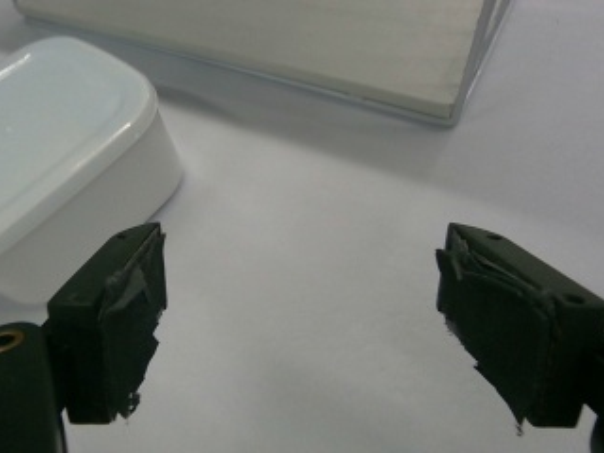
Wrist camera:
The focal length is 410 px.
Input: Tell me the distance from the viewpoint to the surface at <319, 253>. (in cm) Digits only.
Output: 21
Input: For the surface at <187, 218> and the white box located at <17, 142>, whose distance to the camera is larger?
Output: surface at <187, 218>
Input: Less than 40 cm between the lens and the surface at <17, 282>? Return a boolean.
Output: true
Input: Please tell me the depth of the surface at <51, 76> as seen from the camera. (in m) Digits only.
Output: 0.20
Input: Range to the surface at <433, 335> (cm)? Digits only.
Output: 18
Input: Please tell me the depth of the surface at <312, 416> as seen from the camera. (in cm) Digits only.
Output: 17
